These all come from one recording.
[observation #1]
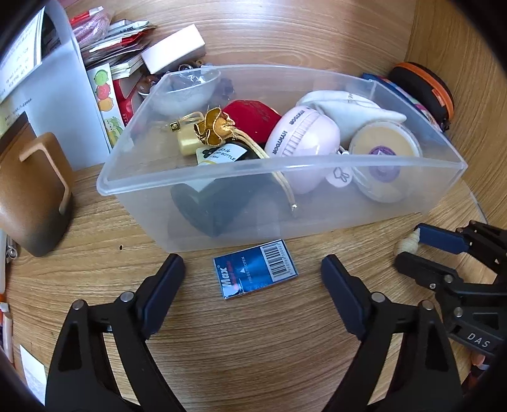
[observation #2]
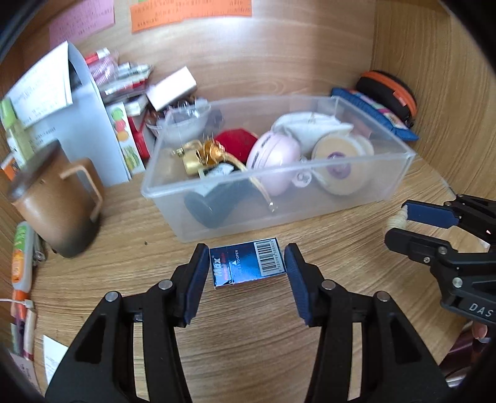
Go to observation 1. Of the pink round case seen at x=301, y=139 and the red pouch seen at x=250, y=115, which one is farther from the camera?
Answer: red pouch
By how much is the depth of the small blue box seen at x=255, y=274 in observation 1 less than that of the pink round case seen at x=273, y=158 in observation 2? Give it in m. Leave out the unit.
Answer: 0.053
